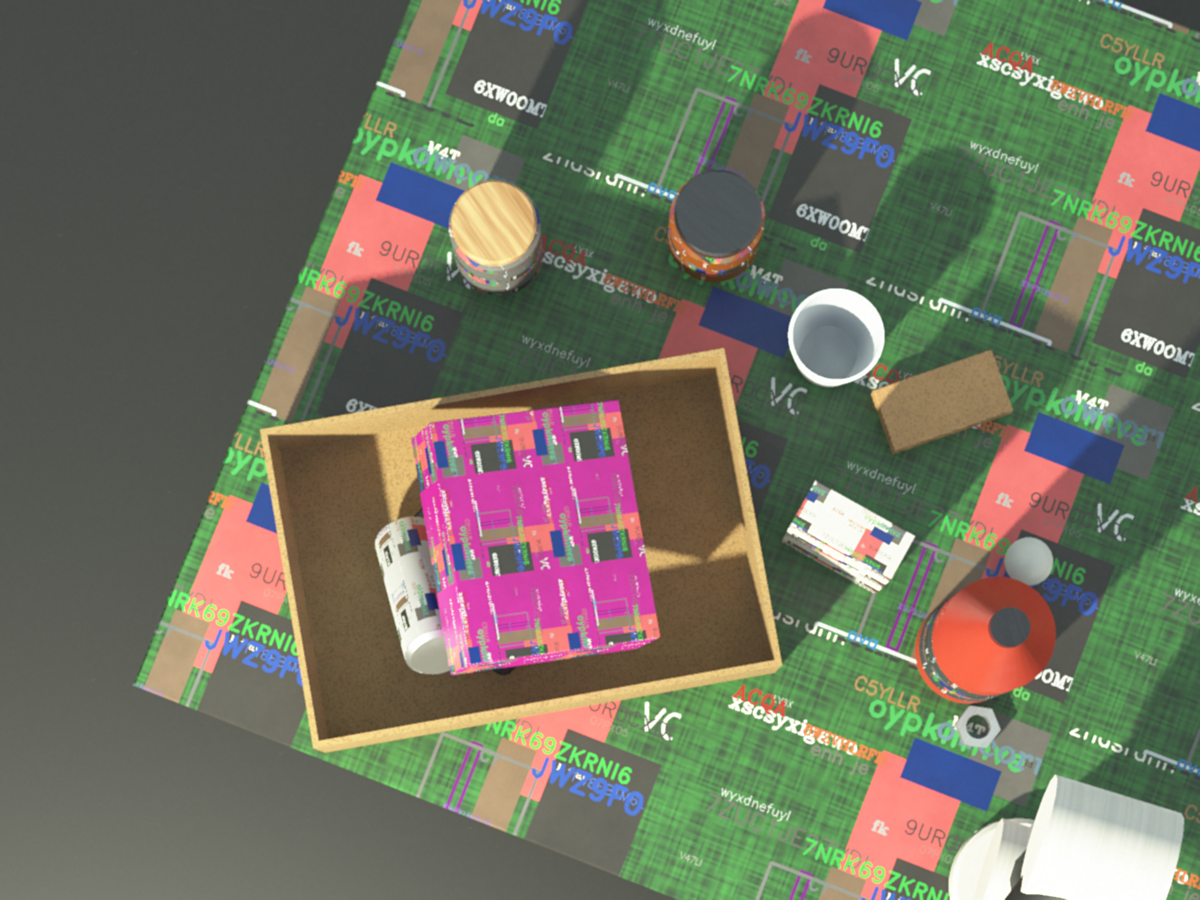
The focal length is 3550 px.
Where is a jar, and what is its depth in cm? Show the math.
Position in the image: (496, 237)
Edges: (452, 246), (540, 229)
Size in pixels = √((540 - 452)² + (246 - 229)²) = 90 px
Physical size ≈ 7.2 cm
Distance from the camera = focal length · physical size / size in pixels = 3550 · 7.2 / 90 = 284.0 cm
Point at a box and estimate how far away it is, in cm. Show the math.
Position in the image: (941, 402)
Edges: (881, 423), (1002, 381)
Size in pixels = √((1002 - 881)² + (423 - 381)²) = 128 px
Physical size ≈ 10.7 cm
Distance from the camera = focal length · physical size / size in pixels = 3550 · 10.7 / 128 = 296.8 cm
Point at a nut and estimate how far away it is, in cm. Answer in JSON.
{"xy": [989, 719], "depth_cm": 293.3}
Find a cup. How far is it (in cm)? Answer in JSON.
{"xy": [835, 337], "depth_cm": 298.3}
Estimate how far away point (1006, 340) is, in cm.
298.6
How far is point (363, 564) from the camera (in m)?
2.962
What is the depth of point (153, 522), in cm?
368.4
